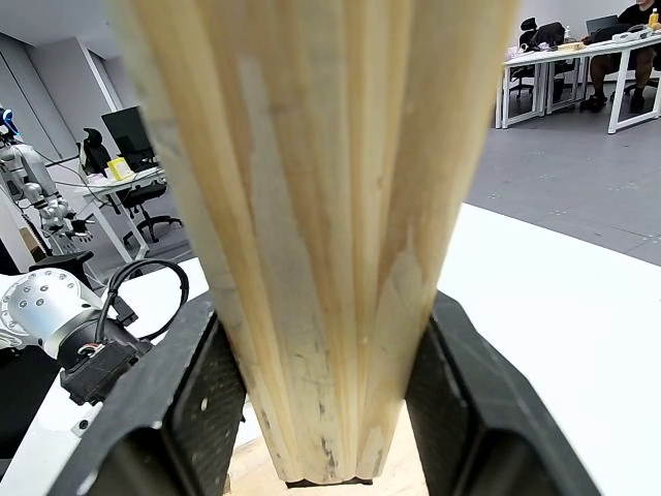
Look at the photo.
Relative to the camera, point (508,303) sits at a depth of 34.2 cm.
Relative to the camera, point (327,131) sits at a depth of 4.7 cm.
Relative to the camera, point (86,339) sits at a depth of 24.8 cm.
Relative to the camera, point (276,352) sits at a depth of 6.8 cm.
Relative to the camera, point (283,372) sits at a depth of 7.2 cm.
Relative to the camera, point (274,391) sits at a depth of 7.6 cm.
